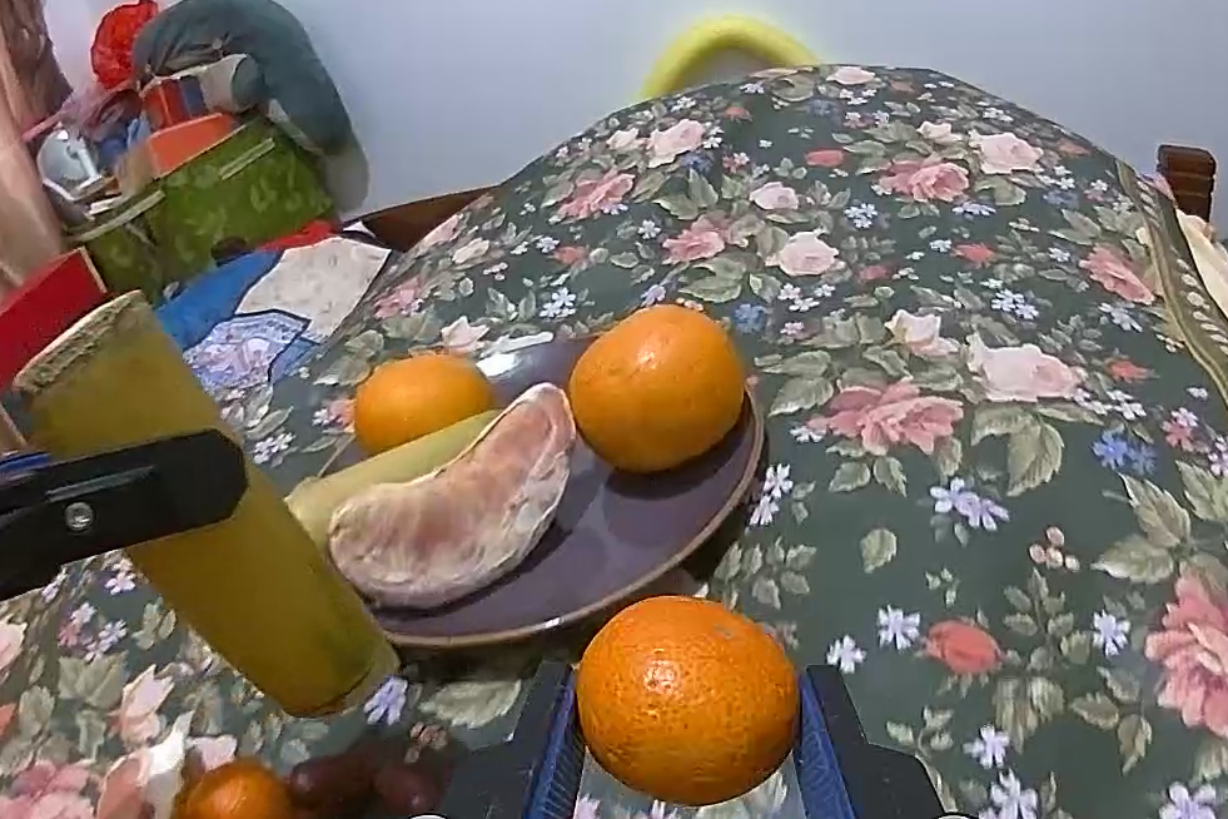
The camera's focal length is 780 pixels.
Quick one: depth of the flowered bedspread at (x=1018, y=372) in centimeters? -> Approx. 32.6 centimeters.
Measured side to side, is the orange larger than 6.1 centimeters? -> Nope.
